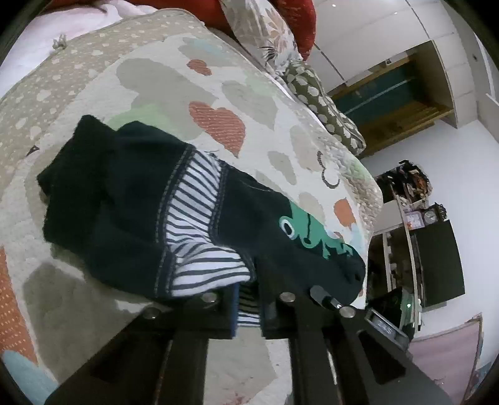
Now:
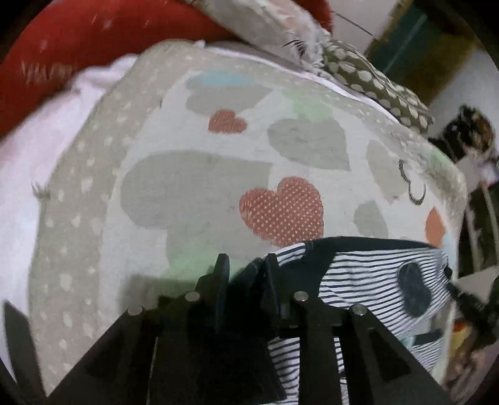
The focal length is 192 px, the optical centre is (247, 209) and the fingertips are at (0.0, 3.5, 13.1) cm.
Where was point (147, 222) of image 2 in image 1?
[128, 85]
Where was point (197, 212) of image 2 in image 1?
[161, 95]
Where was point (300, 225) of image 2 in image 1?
[226, 133]
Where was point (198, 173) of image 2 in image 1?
[171, 80]
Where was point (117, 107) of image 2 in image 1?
[134, 29]
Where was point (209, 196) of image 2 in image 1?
[172, 92]
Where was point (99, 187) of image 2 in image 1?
[106, 57]
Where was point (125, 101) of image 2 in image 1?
[141, 28]
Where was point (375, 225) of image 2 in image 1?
[286, 170]
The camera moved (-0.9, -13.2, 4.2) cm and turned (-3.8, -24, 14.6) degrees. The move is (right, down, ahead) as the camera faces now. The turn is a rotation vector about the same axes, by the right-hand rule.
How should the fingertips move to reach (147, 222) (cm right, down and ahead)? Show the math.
Same point in image 1: (128, 85)
Lens distortion: too large to triangulate
Depth by eye ≈ 14.8 cm
Right of the camera ≈ -8.5 cm
Down from the camera ≈ 1.2 cm
From the fingertips = (right, down, depth) - fingertips = (-8.5, 1.2, 14.8) - (0.0, 3.5, 13.1) = (-8.5, -2.3, 1.7) cm
Is that point where the fingertips would close? no
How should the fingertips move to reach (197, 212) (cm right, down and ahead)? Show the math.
Same point in image 1: (161, 95)
Lens distortion: too large to triangulate
Depth by eye ≈ 16.4 cm
Right of the camera = (x - centre x) × depth / focal length = (197 - 247) × 16.4 / 192 = -4.3 cm
Down from the camera = (y - centre y) × depth / focal length = (212 - 209) × 16.4 / 192 = 0.3 cm
From the fingertips = (right, down, depth) - fingertips = (-4.3, 0.3, 16.4) - (0.0, 3.5, 13.1) = (-4.3, -3.2, 3.3) cm
Is that point where the fingertips would close? no
